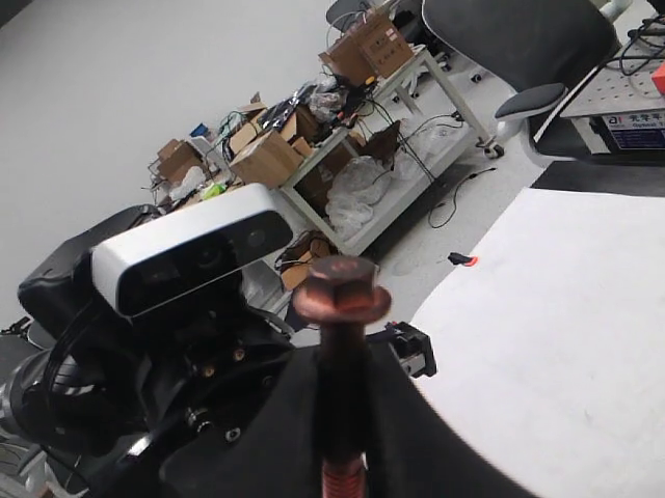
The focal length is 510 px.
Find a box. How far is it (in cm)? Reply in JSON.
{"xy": [268, 160], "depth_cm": 217.8}
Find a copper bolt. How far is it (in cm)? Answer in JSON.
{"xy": [338, 298], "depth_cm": 9.7}
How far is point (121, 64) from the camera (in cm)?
333.9
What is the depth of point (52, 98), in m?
3.22
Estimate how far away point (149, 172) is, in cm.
347.9
